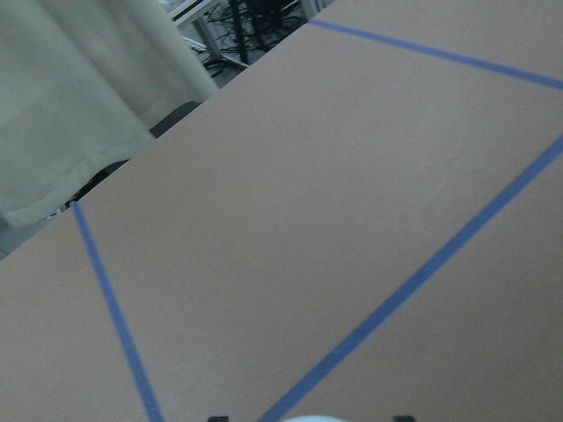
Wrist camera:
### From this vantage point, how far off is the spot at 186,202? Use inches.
I'd say 17.5 in.

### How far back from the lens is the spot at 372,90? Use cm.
Roughly 43.0 cm from the viewpoint.

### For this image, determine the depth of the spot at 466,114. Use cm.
It's about 35.8 cm away.

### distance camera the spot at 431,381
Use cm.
Around 24.3 cm.

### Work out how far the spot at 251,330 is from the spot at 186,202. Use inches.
It comes to 7.2 in.

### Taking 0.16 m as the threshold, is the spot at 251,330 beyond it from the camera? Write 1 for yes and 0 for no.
1

